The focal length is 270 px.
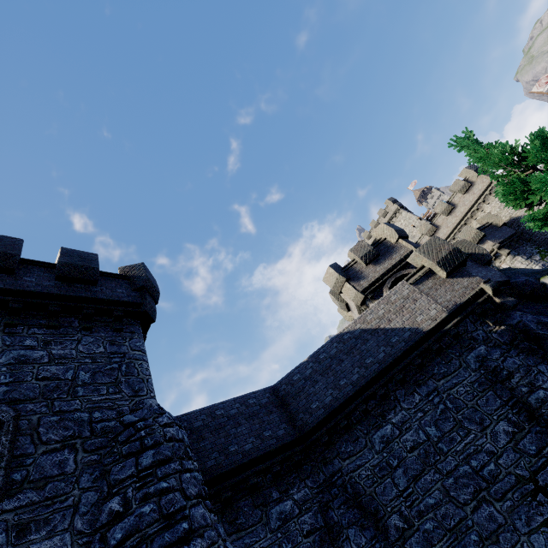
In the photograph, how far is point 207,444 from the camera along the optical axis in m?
10.1

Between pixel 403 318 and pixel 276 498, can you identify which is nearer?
pixel 276 498

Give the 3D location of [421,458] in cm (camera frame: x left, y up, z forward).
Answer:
(-535, -668, 992)

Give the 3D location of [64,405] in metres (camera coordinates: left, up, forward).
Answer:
(5.66, -3.55, 7.41)

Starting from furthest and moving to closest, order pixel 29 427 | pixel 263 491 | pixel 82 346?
1. pixel 263 491
2. pixel 82 346
3. pixel 29 427

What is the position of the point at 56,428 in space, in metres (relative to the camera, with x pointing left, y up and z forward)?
(5.46, -3.88, 6.87)

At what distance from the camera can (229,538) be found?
851 cm

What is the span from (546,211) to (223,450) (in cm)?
1364

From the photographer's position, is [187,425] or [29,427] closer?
[29,427]

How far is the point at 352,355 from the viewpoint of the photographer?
12500 mm

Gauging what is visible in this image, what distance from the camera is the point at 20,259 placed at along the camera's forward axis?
10.4 meters

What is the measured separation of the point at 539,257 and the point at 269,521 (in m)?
31.0

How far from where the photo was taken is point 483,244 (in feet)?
89.9

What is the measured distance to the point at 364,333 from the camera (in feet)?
42.2

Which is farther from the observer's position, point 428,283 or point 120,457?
point 428,283

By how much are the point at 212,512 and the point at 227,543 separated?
90 cm

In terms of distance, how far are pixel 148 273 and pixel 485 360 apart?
1497 cm

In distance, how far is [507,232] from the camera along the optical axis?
27.5 metres

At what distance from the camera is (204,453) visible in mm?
9875

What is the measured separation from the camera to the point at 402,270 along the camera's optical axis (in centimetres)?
1916

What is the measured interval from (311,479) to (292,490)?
2.94 ft

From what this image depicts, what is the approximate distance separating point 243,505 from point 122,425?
200 inches

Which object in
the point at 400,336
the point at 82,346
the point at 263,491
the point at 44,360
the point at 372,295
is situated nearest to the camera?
the point at 44,360
